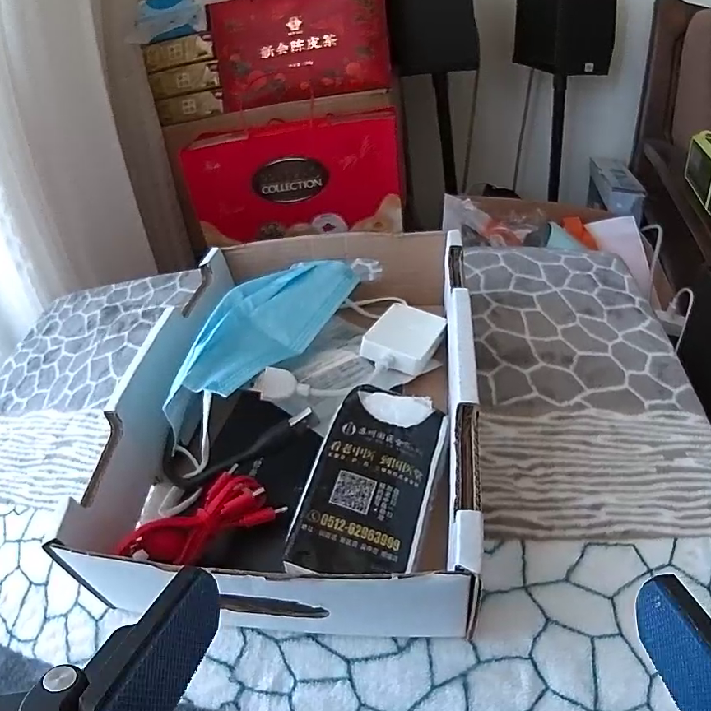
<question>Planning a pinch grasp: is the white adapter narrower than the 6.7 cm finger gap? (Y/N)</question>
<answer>Y.</answer>
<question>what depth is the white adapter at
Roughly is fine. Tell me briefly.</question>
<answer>Around 30 cm.</answer>
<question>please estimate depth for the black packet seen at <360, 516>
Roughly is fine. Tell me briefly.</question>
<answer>The black packet seen at <360, 516> sits about 21 cm away.</answer>
